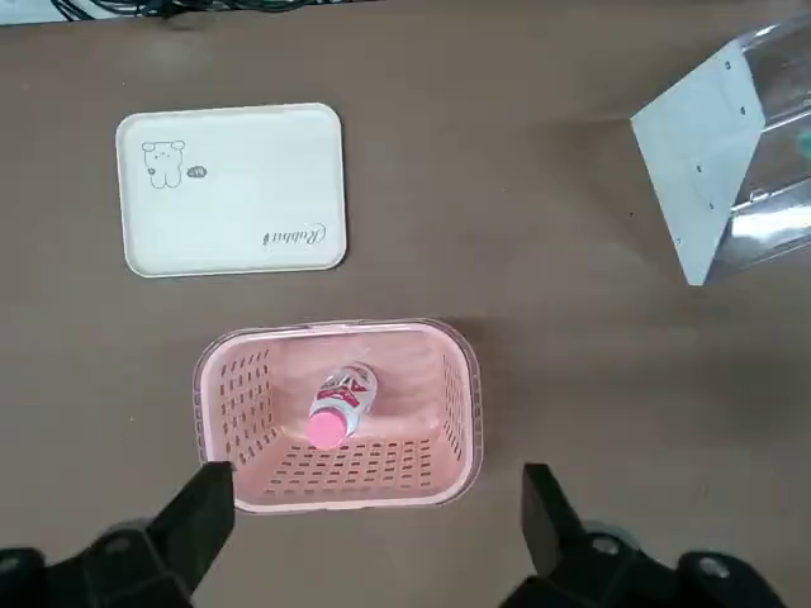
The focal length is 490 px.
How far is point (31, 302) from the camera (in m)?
0.687
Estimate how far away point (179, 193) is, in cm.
66.9
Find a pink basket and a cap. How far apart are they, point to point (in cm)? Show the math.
Pink basket: at (412, 455), depth ~ 62.2 cm
Cap: at (327, 430), depth ~ 47.6 cm
Offset across the image ~ 10.7 cm
Depth offset = 62.2 - 47.6 = 14.6 cm
Straight-line distance = sqrt(offset across the image**2 + depth offset**2) = sqrt(10.7**2 + 14.6**2) = 18.1 cm
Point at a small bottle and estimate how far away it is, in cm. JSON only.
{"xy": [345, 398], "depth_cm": 51.9}
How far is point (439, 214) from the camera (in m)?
0.664
